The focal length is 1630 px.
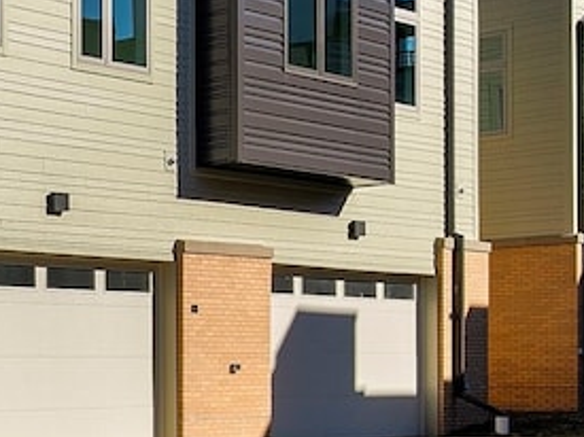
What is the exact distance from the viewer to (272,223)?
21125mm

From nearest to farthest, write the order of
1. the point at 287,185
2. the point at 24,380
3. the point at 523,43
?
the point at 24,380 < the point at 287,185 < the point at 523,43

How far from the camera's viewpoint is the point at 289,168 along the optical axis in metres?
20.2

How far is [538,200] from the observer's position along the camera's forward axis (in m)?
27.3

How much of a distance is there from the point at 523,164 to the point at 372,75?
21.8 ft

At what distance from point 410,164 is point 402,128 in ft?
1.93

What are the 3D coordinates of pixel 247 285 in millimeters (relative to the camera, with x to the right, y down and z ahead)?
(-558, 835, 20485)

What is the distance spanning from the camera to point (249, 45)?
64.7ft

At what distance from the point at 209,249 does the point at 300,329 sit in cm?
247

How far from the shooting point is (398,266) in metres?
23.1

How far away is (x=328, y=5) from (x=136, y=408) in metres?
5.72

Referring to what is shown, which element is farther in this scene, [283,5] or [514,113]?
[514,113]

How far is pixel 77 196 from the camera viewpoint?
729 inches

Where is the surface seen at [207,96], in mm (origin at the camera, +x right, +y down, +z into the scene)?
(-1038, -1492, 19865)

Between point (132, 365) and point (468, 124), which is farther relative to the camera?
point (468, 124)

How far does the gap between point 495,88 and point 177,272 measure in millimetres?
9981

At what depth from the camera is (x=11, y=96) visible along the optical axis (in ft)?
58.4

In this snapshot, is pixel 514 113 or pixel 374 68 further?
pixel 514 113

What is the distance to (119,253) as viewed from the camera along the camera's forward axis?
746 inches

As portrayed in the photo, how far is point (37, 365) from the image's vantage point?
59.7 ft

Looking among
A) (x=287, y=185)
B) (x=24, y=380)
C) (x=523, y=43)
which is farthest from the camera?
(x=523, y=43)

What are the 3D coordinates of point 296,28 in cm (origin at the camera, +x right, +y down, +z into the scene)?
(5, -241, 2054)

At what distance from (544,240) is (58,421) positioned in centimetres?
1122
